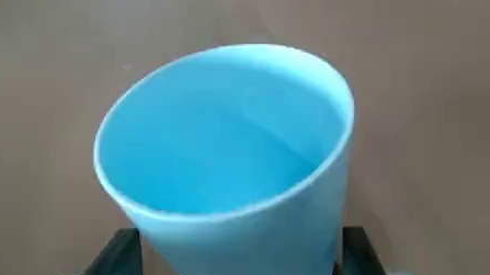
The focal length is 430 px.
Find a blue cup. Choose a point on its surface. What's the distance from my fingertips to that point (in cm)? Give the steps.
Where the fingertips would meet: pixel (244, 238), depth: about 15.6 cm
Blue cup: pixel (220, 152), depth: about 16.8 cm
Forward = object depth - fingertip depth = 16.8 - 15.6 = 1.2 cm
Right of the fingertips: about -1.0 cm
Down from the fingertips: about -3.0 cm
Total distance = sqrt(forward^2 + right^2 + down^2) = sqrt(1.2^2 + (-1.0)^2 + (-3.0)^2) = 3.4 cm
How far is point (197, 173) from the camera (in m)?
0.167
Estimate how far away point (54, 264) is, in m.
0.190
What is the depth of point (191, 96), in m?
0.155
